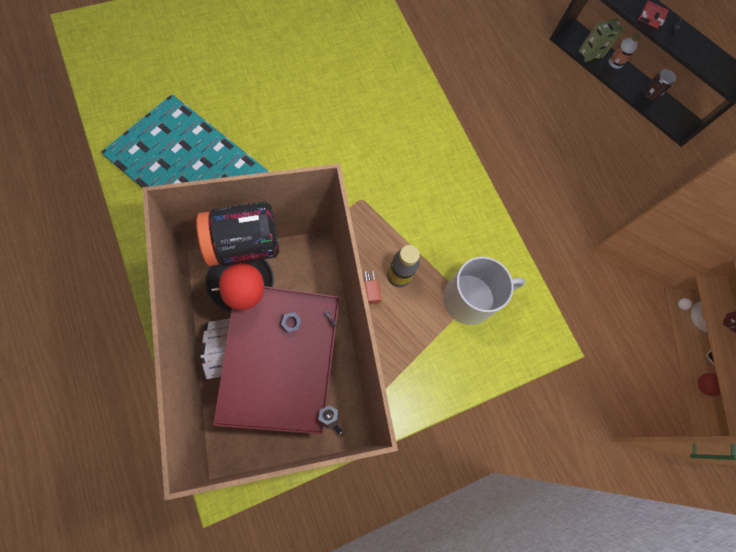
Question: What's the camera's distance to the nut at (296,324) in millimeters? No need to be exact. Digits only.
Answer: 714

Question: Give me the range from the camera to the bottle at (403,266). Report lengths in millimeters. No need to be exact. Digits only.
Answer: 792

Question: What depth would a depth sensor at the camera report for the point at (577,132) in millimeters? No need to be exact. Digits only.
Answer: 2048

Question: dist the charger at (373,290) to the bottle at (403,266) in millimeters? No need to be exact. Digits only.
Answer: 78

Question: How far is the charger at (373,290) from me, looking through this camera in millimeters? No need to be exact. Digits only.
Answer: 840

